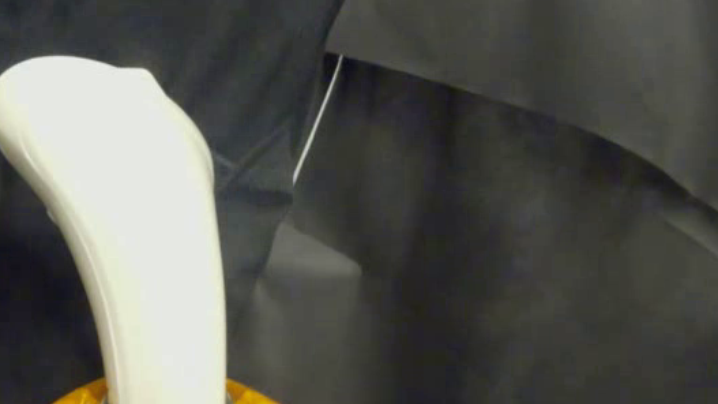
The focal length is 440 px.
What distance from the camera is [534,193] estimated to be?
594 mm

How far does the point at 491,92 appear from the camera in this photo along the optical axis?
2.001 feet

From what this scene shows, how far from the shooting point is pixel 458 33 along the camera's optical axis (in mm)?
633

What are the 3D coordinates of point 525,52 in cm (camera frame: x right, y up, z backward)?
(26.6, 23.3, -57.2)

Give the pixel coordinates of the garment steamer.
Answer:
(142, 285)

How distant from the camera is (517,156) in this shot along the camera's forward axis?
0.607 m

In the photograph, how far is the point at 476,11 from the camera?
61.3cm

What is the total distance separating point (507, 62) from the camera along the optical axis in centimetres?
59.0

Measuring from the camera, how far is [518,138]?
59.9 centimetres

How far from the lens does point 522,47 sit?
1.881 ft

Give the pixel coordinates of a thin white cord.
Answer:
(316, 122)
